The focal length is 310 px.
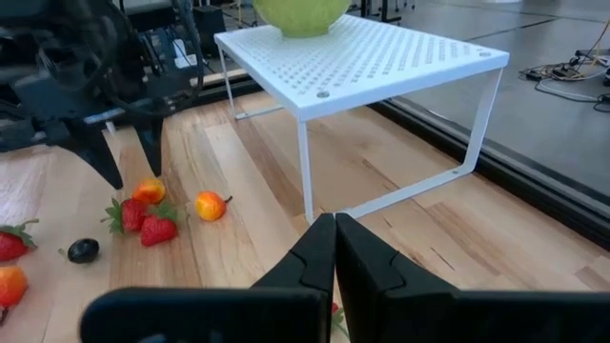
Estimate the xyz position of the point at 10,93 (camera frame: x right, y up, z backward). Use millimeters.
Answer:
(-622, 163, -641)

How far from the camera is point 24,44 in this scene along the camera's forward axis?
2.166 ft

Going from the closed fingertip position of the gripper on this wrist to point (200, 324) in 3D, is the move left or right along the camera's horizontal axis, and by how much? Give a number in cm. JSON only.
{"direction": "left", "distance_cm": 2.3}

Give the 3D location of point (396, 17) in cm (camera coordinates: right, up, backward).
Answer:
(143.3, 245.9, -489.1)

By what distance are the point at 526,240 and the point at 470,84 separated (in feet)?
9.852

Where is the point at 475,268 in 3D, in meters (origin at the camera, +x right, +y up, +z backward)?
(0.145, -0.083, -0.264)

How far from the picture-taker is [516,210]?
315 mm

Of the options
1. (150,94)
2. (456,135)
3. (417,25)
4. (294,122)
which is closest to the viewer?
(150,94)

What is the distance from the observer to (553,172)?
175.4 cm

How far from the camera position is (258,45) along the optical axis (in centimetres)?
38.5

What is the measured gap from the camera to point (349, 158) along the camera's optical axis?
1.363ft

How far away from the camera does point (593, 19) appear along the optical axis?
3.759m

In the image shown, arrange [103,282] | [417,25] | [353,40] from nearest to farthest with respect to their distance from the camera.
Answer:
[103,282] → [353,40] → [417,25]

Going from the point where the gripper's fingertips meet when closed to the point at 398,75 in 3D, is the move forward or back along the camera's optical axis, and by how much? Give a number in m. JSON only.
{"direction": "forward", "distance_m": 0.156}

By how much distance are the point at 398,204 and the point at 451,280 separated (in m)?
0.099

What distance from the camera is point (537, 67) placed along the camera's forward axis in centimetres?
311.9

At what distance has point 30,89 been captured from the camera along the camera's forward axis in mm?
248

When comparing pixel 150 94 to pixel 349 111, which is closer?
pixel 150 94

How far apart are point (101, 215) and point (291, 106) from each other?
27.3cm

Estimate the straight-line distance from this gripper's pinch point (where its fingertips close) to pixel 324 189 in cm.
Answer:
25.8

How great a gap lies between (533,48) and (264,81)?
14.471 feet

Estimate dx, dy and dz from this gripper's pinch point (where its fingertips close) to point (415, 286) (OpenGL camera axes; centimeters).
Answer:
(1.0, -0.3, 5.1)

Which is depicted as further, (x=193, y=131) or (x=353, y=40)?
(x=193, y=131)

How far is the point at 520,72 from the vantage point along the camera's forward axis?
120.21 inches

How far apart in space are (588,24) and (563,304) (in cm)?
555.8

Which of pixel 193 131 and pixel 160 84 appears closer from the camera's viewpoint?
pixel 160 84

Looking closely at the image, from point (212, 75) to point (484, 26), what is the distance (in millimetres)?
4718
